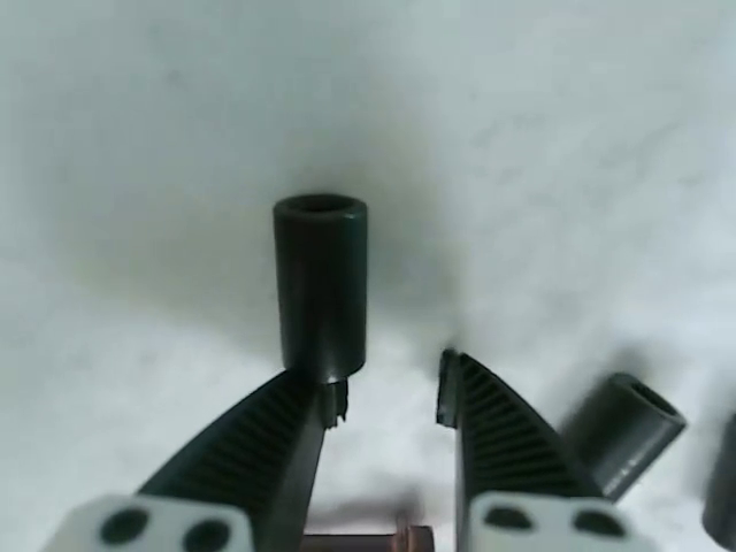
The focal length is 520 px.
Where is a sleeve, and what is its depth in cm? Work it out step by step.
Location: (320, 282)
Endpoints: (320, 193), (320, 381)
Size in the image = 381 − 193 = 188 px
Actual size ≈ 4.1 cm
Distance from the camera = focal length × actual size ÷ size in the image = 520 × 4.1 ÷ 188 = 11.3 cm
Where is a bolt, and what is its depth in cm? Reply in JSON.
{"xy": [368, 536], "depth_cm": 14.3}
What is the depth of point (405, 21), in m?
0.091
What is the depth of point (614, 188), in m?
0.105
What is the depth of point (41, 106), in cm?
9.4
